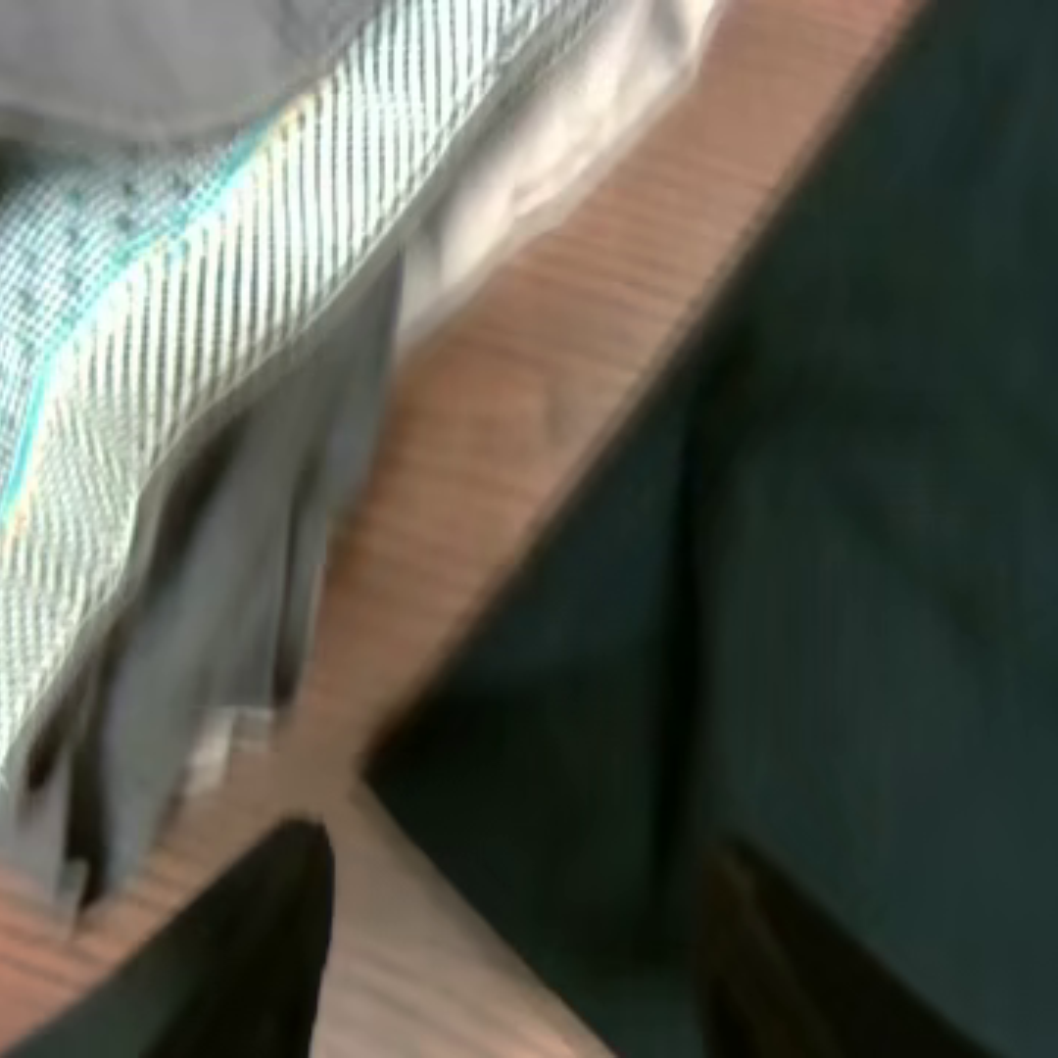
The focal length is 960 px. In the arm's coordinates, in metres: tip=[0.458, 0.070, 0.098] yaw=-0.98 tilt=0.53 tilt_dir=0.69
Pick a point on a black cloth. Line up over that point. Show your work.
Black cloth: at (968, 621)
Where the gripper would land: (540, 729)
Gap right in the image ≈ 0.087 m
Gap up in the image ≈ 0.024 m
Image right, in the arm's axes = (cos(yaw), sin(yaw)) = (cos(-0.98), sin(-0.98)) = (0.557, -0.830)
Image up, in the arm's axes = (-sin(yaw), cos(yaw)) = (0.830, 0.557)
Move = gap right × image right + gap up × image up = 0.087 × (0.557, -0.830) + 0.024 × (0.830, 0.557) = (0.068, -0.059) m
New position = tip + move = (0.458, 0.070) + (0.068, -0.059) = (0.526, 0.011) m
Distance to move = √(0.068² + (-0.059)²) = 0.090 m
Lined up before moving (within 0.02 m)? 0.090 ≥ 0.02, so no
